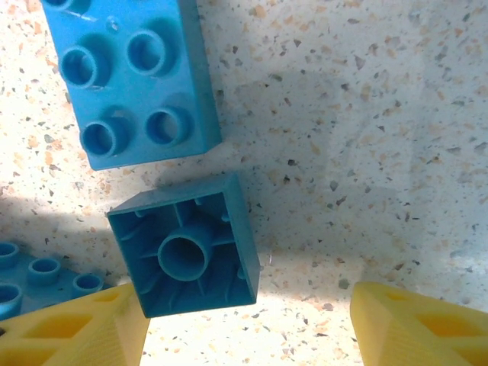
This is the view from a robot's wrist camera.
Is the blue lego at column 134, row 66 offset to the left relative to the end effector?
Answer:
yep
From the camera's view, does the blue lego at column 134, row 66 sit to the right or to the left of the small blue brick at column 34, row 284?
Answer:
right
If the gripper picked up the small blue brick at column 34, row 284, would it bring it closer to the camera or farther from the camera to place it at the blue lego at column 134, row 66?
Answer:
closer
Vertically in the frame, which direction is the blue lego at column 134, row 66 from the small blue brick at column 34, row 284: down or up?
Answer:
up
